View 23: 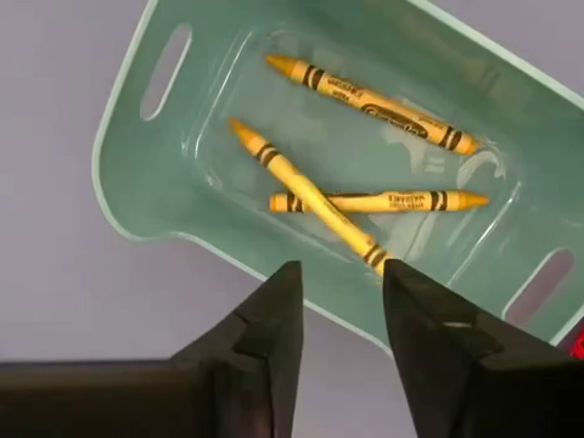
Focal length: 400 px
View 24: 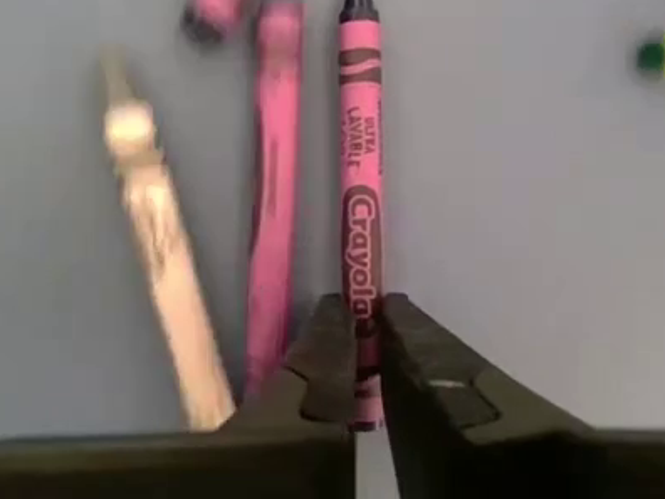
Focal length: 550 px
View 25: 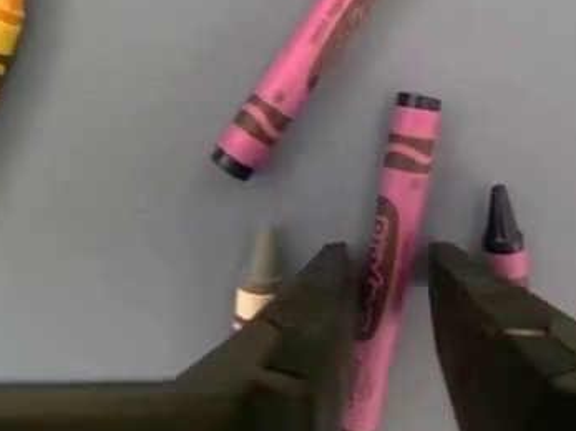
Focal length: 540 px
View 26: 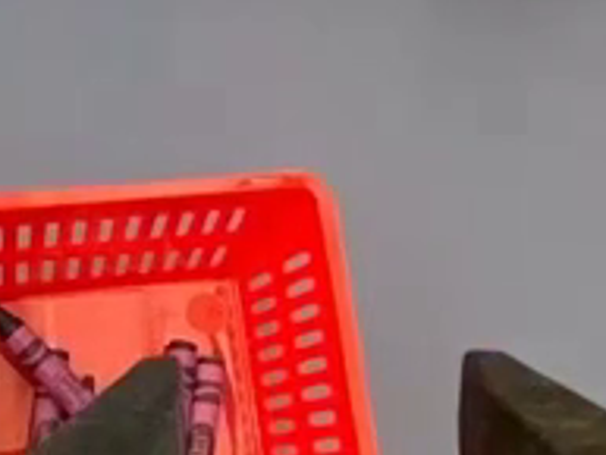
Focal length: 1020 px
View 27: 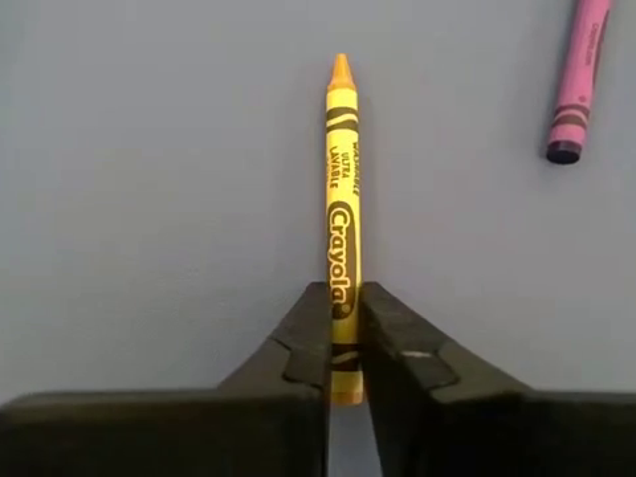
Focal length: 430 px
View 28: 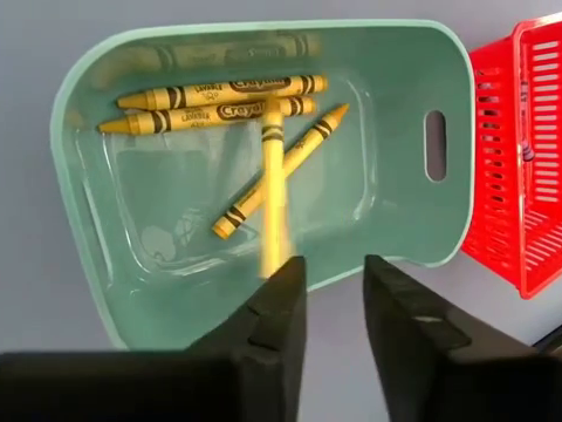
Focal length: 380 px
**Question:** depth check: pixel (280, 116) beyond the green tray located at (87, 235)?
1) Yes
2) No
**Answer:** 1

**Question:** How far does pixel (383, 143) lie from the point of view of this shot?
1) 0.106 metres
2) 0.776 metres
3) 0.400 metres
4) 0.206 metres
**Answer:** 4

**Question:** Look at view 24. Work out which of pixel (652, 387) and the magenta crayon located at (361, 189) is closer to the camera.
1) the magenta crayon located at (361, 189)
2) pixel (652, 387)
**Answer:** 1

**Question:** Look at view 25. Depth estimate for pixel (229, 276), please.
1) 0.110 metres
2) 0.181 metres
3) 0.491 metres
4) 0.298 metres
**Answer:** 1

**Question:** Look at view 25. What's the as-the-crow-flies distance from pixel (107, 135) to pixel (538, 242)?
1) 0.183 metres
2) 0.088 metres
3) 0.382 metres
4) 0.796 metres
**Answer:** 2

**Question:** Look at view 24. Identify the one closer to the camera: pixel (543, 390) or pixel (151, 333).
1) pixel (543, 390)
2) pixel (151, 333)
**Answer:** 2

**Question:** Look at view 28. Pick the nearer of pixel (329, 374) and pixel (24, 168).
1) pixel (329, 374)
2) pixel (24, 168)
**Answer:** 2

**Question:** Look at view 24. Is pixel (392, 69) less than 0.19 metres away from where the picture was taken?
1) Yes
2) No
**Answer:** 1

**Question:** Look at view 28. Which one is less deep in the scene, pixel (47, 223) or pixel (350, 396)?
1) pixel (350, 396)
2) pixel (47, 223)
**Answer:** 2

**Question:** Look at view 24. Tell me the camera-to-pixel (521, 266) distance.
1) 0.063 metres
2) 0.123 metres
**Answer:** 2

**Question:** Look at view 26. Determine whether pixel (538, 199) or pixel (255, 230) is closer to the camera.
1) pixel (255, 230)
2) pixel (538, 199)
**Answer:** 1

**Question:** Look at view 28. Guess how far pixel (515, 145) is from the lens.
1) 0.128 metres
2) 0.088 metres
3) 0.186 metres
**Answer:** 3

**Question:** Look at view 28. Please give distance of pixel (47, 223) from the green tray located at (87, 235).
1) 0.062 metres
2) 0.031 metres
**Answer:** 1

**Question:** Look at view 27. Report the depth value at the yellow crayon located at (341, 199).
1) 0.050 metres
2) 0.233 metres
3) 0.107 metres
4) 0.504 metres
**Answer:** 3

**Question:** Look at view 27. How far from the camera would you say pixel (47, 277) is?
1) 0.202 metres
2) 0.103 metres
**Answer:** 2

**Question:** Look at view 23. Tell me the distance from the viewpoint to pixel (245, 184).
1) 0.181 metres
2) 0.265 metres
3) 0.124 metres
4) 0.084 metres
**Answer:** 1

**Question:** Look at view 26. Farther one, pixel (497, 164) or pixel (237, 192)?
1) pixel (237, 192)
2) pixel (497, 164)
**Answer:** 2

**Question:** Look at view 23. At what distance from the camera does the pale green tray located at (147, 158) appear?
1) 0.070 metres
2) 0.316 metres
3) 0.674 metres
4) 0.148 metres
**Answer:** 4

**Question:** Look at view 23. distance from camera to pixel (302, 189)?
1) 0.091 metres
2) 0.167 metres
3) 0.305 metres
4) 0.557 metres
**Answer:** 2

